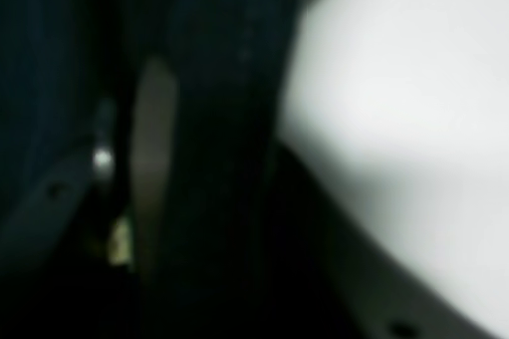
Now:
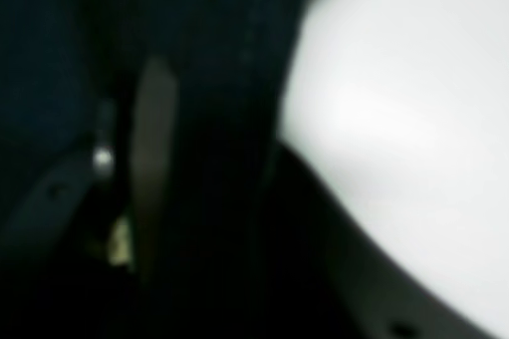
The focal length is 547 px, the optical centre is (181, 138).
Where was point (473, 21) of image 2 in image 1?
[459, 120]
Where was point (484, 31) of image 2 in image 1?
[471, 130]
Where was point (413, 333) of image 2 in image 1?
on the gripper
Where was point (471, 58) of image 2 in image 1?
[459, 158]
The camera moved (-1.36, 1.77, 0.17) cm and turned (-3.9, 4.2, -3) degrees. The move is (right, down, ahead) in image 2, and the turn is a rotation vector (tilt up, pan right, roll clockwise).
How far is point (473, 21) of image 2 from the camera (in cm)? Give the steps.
In image 1: (459, 120)
Lens distortion: small
Corrected for the turn = (459, 120) rotated by (3.9, -4.2, 3) degrees = (413, 97)
Disparity in y = 97 − 21 = 76 px
Pixels from centre = 97 − 138 = -41 px
Depth = (focal length × move down − pixels from centre × move ahead) ÷ disparity = (547 × 1.77 − (-41) × 0.17) ÷ 76 = (968.19 − (-6.97)) ÷ 76 = 975.16 ÷ 76 = 12.8 cm
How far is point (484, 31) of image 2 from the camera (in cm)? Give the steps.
In image 1: (471, 130)
Lens distortion: small
Corrected for the turn = (471, 130) rotated by (3.9, -4.2, 3) degrees = (423, 107)
Disparity in y = 107 − 31 = 76 px
Pixels from centre = 107 − 138 = -31 px
Depth = (focal length × move down − pixels from centre × move ahead) ÷ disparity = (547 × 1.77 − (-31) × 0.17) ÷ 76 = (968.19 − (-5.27)) ÷ 76 = 973.46 ÷ 76 = 12.8 cm
